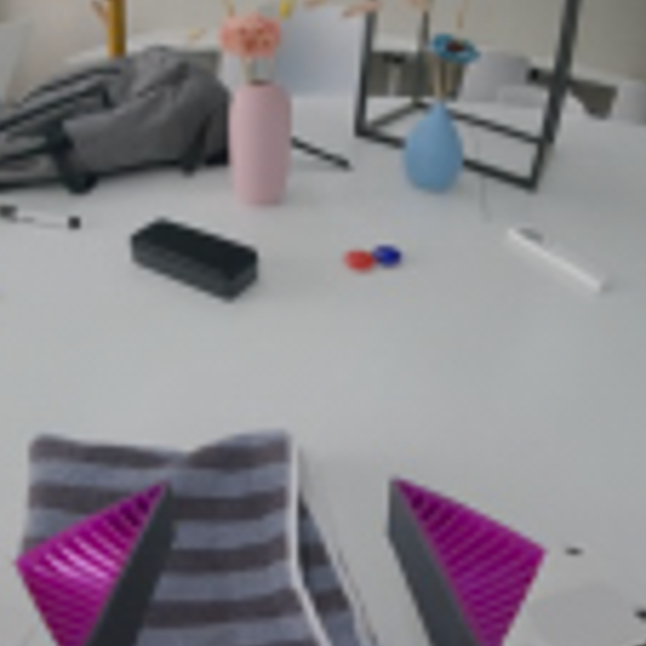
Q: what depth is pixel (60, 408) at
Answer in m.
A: I'd estimate 0.331 m.
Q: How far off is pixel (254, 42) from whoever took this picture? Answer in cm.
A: I'd estimate 46.7 cm.
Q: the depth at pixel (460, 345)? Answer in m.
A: It's roughly 0.433 m from the lens.
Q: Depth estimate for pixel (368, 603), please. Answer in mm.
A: That's 238 mm.
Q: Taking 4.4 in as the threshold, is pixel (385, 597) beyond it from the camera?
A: Yes
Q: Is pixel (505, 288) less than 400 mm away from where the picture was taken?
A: No
